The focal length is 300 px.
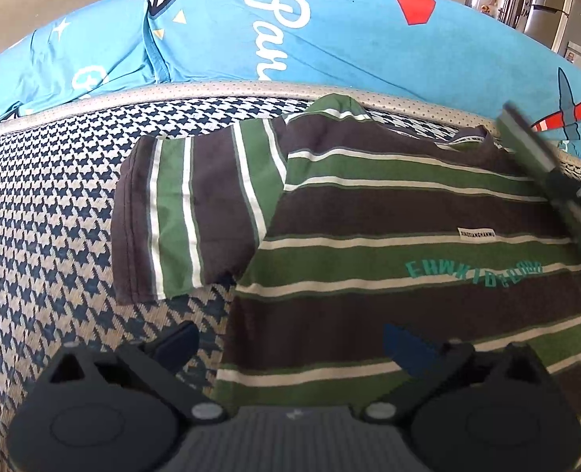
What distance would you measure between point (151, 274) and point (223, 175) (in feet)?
0.318

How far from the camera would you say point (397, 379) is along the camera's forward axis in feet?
0.457

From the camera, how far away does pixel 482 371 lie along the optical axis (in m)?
0.071

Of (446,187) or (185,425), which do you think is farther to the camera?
(446,187)

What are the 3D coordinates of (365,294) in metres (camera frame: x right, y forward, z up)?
(0.045, 0.170, -0.035)

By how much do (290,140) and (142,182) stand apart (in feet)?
0.422

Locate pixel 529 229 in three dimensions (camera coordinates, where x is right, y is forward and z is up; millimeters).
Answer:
(218, 205, 10)

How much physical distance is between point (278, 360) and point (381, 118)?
274 millimetres

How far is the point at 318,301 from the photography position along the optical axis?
16.5 cm

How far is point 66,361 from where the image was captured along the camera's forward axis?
0.066 metres

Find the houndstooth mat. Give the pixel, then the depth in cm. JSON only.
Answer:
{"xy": [42, 228], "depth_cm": 20.4}

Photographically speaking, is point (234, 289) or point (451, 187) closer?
point (234, 289)

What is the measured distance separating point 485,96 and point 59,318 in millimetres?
525

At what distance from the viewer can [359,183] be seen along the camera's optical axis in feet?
0.729

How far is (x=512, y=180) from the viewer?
24.4 cm

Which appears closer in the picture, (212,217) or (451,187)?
(212,217)

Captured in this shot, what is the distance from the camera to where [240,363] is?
0.468ft

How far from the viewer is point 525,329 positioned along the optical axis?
15.1 centimetres

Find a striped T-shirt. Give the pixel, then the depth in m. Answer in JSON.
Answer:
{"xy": [386, 220], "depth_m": 0.205}

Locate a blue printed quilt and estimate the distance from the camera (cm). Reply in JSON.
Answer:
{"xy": [347, 42], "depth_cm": 30.1}
